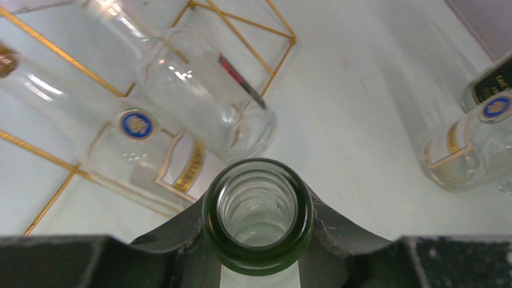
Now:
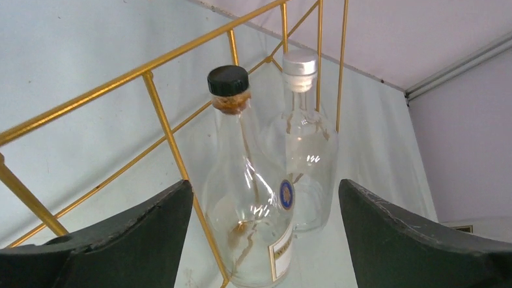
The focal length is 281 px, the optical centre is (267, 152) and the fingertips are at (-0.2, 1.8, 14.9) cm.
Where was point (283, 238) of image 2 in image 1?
[171, 165]
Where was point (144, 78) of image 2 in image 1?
out of view
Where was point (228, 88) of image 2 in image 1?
out of view
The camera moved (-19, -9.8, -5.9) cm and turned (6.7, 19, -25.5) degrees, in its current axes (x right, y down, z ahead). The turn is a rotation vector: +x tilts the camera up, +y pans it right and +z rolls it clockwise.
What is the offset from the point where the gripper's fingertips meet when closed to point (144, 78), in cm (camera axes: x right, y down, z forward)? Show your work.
Same point in image 1: out of view, so can't triangulate
Depth ≈ 17.0 cm
Right of the camera = (x - centre x) × depth / focal length = (144 - 267) × 17.0 / 281 = -7.4 cm
Down from the camera = (y - centre y) × depth / focal length = (78 - 152) × 17.0 / 281 = -4.5 cm
From the fingertips = (right, down, depth) - fingertips = (-7.4, -4.5, 17.0) - (-0.2, 1.8, 14.9) = (-7.2, -6.3, 2.1) cm
Is that point where the fingertips would close? no
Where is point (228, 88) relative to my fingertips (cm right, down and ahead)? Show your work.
Same point in image 1: out of view, so can't triangulate
Depth ≈ 18.6 cm
Right of the camera = (x - centre x) × depth / focal length = (228 - 267) × 18.6 / 281 = -2.6 cm
Down from the camera = (y - centre y) × depth / focal length = (88 - 152) × 18.6 / 281 = -4.2 cm
From the fingertips = (right, down, depth) - fingertips = (-2.6, -4.2, 18.6) - (-0.2, 1.8, 14.9) = (-2.4, -6.0, 3.7) cm
Is that point where the fingertips would close? no
